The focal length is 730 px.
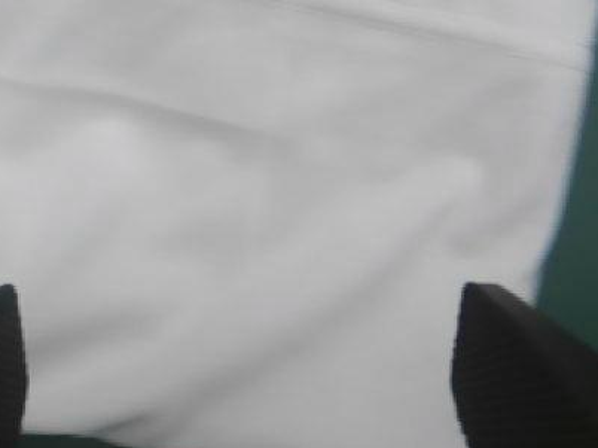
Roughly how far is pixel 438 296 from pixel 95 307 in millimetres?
111

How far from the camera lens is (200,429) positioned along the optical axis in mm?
251

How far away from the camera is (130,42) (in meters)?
0.222

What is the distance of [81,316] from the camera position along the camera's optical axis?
24.1 cm

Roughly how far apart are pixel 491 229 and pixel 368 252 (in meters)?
0.041

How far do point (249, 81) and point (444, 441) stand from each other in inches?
5.19

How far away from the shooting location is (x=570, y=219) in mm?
262

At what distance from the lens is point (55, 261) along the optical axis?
0.237 metres

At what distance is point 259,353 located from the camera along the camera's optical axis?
0.246 meters

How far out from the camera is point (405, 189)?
0.790ft

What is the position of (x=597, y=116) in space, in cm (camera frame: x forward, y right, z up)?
(26.0, 10.0, 3.7)

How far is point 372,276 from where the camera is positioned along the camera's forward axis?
24.3cm

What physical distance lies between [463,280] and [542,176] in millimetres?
44

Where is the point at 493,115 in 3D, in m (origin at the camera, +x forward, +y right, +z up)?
(0.242, 0.062, 0.035)

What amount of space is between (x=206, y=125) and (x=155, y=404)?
0.094 m

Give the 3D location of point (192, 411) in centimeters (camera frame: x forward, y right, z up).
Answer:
(25.0, -3.5, -6.2)

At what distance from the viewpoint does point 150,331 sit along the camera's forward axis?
24.3cm

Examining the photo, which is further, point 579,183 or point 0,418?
point 579,183

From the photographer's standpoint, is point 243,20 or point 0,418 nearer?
point 0,418

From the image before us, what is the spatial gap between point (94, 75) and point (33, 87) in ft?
0.066

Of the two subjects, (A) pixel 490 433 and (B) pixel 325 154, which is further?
(B) pixel 325 154
